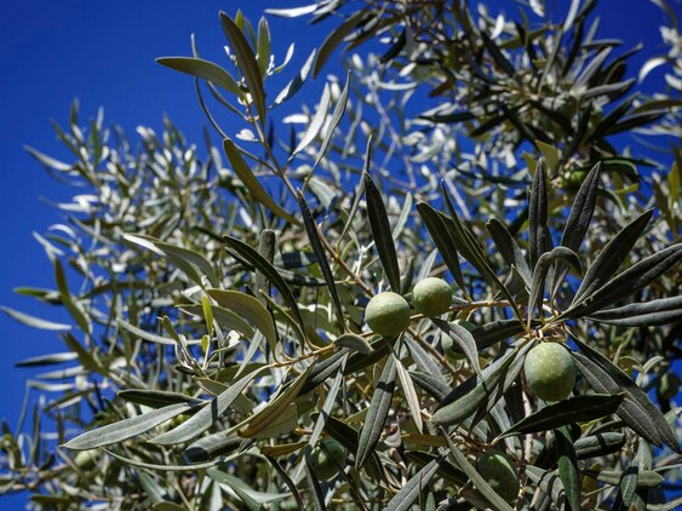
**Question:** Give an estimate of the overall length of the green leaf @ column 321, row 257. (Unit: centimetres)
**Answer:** 6.0 cm

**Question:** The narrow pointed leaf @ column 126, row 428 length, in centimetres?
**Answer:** 5.6 cm

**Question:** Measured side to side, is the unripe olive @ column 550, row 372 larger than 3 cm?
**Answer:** no

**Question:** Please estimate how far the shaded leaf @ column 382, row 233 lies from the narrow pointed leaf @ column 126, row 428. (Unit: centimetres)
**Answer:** 13.8 cm

